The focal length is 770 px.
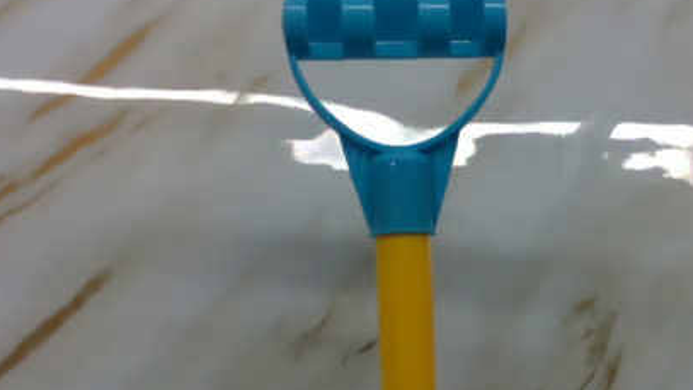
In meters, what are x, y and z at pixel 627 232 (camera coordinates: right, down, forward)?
(0.125, 0.017, 0.333)

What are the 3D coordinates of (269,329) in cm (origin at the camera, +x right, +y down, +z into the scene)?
(-3.1, 5.6, 32.0)

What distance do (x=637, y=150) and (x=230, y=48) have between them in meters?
0.20

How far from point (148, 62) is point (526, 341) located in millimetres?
215

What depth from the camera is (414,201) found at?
0.17 meters

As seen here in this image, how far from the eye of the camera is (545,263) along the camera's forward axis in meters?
0.33

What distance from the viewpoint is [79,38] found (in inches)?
14.93

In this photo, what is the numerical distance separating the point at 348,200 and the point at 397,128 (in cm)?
4.2

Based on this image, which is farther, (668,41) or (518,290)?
(668,41)

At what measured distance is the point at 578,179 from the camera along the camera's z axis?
34.4 centimetres

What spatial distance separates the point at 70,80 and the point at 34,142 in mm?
33

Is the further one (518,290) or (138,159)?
(138,159)

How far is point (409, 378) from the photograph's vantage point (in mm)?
158

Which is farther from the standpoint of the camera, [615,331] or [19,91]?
[19,91]

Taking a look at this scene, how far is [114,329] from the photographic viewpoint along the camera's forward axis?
0.32 metres

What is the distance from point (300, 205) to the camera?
34.2 cm

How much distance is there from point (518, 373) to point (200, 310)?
13.4 cm

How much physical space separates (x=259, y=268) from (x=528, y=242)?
11.7cm

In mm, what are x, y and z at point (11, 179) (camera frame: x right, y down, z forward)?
(-144, -6, 351)

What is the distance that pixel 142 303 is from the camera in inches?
12.84

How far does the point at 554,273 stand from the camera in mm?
326
